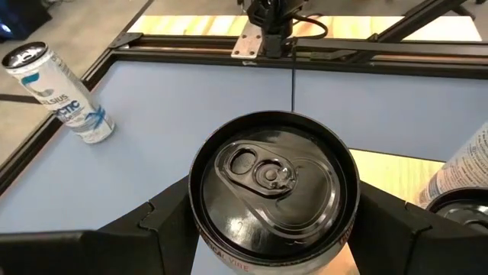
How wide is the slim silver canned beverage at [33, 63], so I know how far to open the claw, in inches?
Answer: About 2.2 in.
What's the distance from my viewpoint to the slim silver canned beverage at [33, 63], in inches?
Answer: About 11.6 in.
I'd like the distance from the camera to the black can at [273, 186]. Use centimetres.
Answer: About 8.5 cm.
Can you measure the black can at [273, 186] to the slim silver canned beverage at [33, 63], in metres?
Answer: About 0.357 m.
